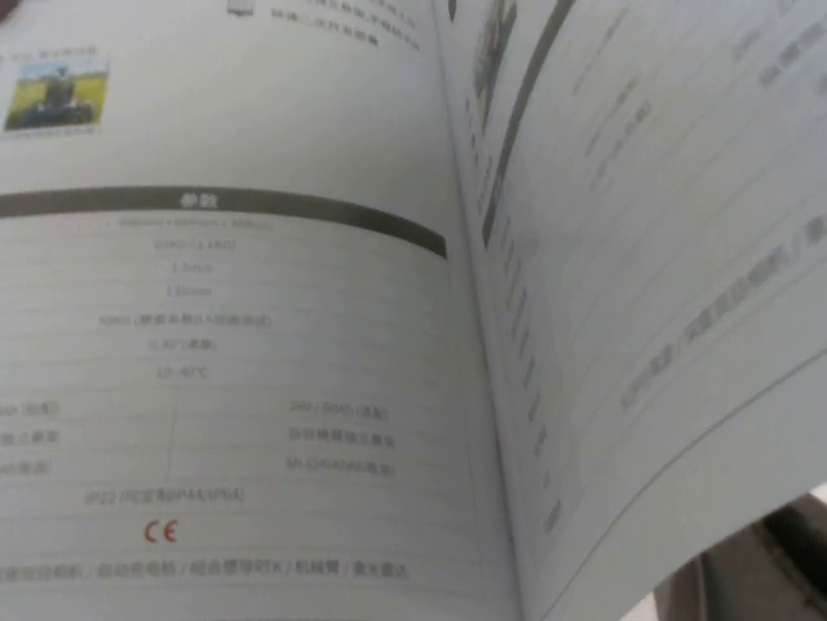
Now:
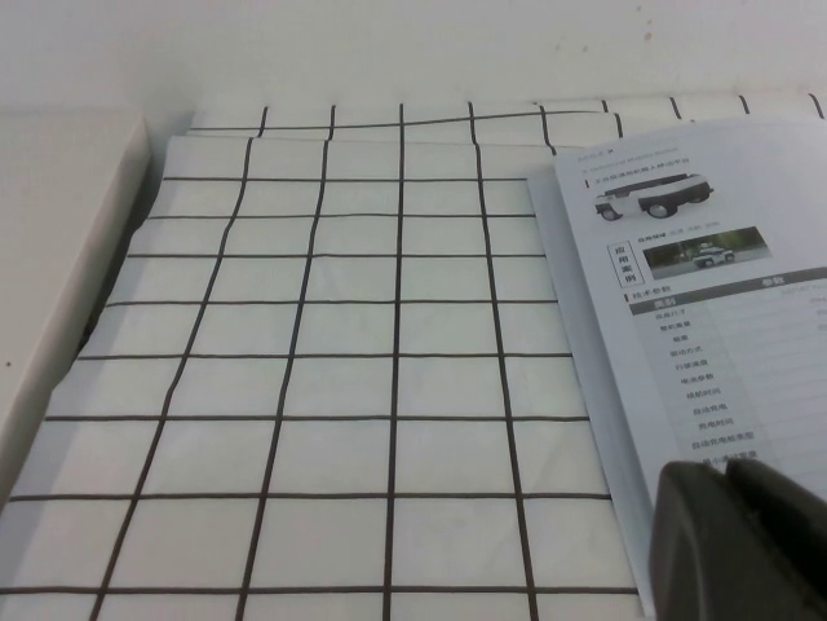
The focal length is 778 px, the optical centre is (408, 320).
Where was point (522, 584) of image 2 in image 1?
out of view
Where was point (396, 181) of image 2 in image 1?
out of view
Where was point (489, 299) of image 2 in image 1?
out of view
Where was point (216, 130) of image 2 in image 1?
out of view
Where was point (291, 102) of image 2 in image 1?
out of view
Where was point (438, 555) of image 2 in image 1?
out of view
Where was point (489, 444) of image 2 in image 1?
out of view
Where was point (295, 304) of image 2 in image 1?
out of view
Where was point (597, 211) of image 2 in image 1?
out of view
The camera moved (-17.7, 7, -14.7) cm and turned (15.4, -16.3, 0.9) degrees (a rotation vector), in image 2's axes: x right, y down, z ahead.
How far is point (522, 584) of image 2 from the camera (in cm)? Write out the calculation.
Match in image 1: out of view, so can't triangulate
Estimated depth ≈ 29.5 cm
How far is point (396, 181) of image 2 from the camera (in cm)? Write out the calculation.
Match in image 1: out of view, so can't triangulate
Estimated depth ≈ 46.4 cm
